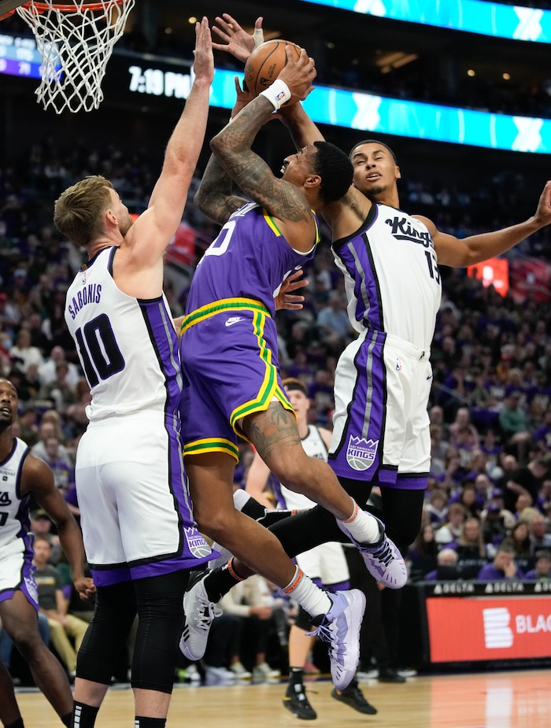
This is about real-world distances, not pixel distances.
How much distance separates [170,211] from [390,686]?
6.46 meters

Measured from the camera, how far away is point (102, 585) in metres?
4.31

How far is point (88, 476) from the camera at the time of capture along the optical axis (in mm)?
4191

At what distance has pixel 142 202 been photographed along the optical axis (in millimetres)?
20578

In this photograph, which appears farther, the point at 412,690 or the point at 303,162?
the point at 412,690

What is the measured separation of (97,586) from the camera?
4.34 metres

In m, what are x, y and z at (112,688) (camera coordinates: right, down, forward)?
(-1.51, 3.00, 9.10)

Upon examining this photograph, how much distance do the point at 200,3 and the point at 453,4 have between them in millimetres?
6715

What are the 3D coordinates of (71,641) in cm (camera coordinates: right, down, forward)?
(-185, 251, 889)

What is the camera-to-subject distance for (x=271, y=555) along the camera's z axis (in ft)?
15.5

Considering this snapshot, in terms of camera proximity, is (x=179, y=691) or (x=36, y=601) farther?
(x=179, y=691)

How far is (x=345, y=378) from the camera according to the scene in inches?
211

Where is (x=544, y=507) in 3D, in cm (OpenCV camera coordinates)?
(399, 213, 1460)

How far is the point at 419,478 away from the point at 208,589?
1.28m

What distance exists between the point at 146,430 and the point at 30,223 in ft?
49.0

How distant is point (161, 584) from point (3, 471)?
213 centimetres

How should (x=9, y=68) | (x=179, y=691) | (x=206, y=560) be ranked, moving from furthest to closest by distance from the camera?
(x=9, y=68) → (x=179, y=691) → (x=206, y=560)

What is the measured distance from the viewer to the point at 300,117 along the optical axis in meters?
5.41

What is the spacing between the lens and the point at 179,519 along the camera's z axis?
4.12m

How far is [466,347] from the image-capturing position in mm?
20562

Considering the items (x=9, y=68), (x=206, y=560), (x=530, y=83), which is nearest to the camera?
(x=206, y=560)

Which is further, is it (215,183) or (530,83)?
(530,83)

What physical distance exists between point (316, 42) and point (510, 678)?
19594mm
